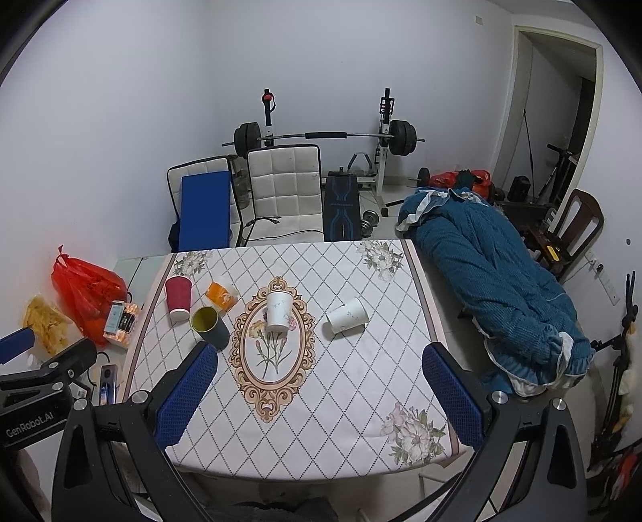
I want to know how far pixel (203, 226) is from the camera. Around 1.182 metres.
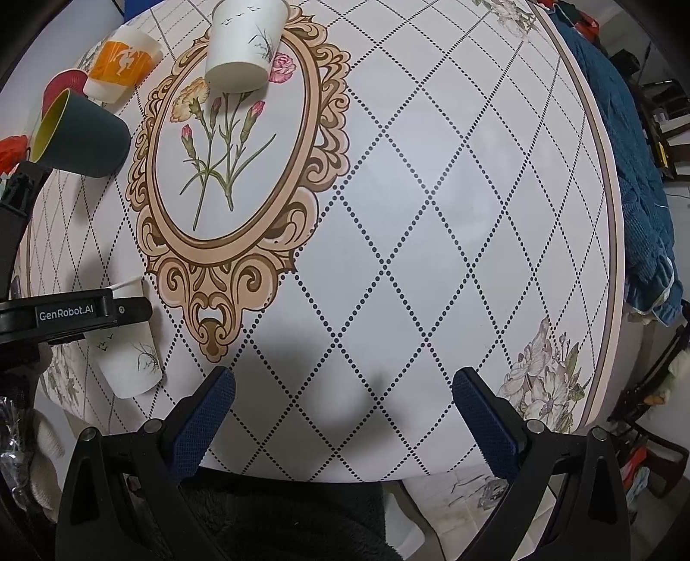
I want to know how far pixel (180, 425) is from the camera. Around 0.066 metres.
